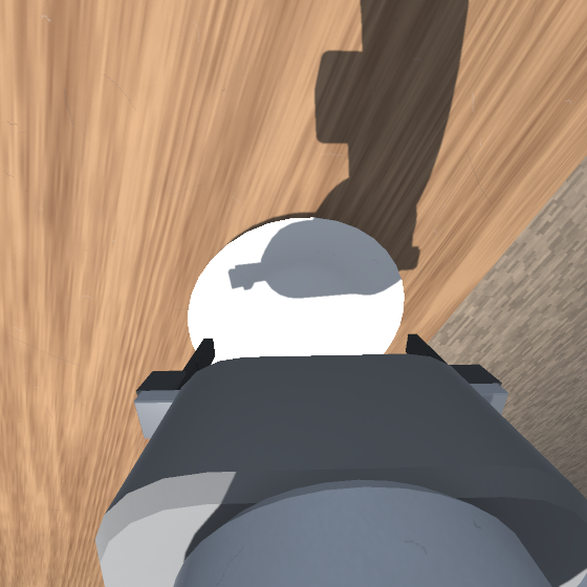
I want to know how far the plate at (298, 292) is from the camera. -> That's 20.9 cm.
What's the distance between point (162, 66) and the plate at (298, 292)? -> Around 16.3 cm.
how much deeper in the frame is point (581, 183) than point (84, 443) -> Around 62.2 cm, I think.
How far away from the viewer does point (162, 66) sit? -> 13.4 cm, roughly.
